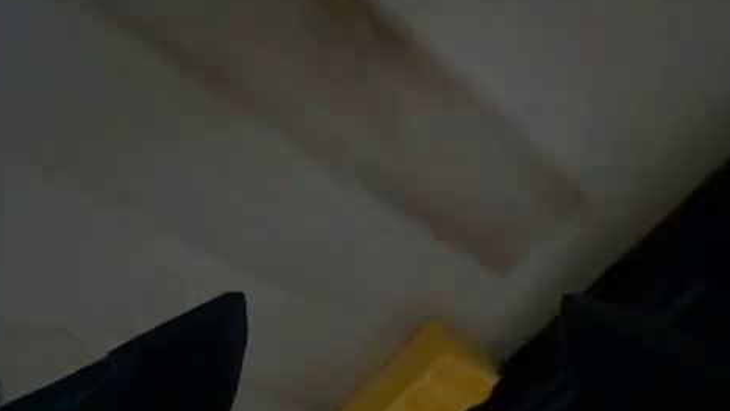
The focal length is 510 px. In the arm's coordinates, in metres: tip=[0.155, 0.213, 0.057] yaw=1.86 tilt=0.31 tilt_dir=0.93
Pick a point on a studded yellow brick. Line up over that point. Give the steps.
Studded yellow brick: at (436, 380)
Going straight down, the gripper lands at: (356, 169)
Error right in the image ≈ 0.028 m
Error up in the image ≈ -0.087 m
Image right, in the arm's axes = (cos(yaw), sin(yaw)) = (cos(1.86), sin(1.86)) = (-0.285, 0.958)
Image up, in the arm's axes = (-sin(yaw), cos(yaw)) = (-0.958, -0.285)
Move = error right × image right + error up × image up = 0.028 × (-0.285, 0.958) + (-0.087) × (-0.958, -0.285) = (0.075, 0.052) m
New position = tip + move = (0.155, 0.213) + (0.075, 0.052) = (0.230, 0.265) m
Distance to move = √(0.075² + 0.052²) = 0.091 m
Lined up already (within 0.02 m)? 0.091 ≥ 0.02, so no
